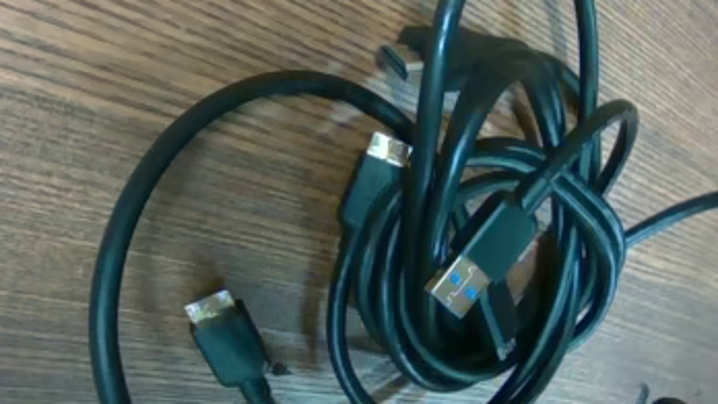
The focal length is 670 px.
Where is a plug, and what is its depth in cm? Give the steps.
Pixel: (225, 332)
Edges: (207, 297), (249, 380)
Size in the image = sqrt((249 - 207)**2 + (380 - 297)**2) = 93 px
Real size ~ 2.5 cm
Depth = focal length * real size / size in the image = 670 * 2.5 / 93 = 18.0 cm
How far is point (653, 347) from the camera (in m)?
0.303
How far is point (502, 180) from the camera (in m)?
0.193
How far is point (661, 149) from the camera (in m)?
0.268
